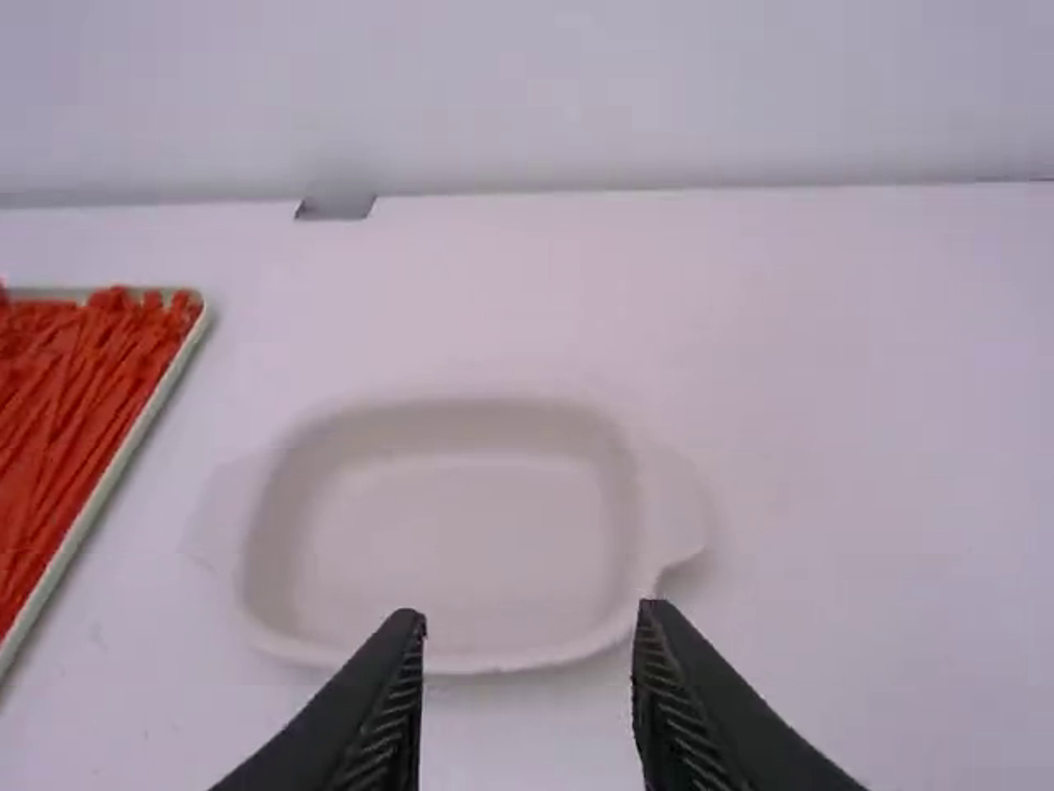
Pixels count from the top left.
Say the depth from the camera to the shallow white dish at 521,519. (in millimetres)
332 mm

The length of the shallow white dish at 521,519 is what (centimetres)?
21.0 cm

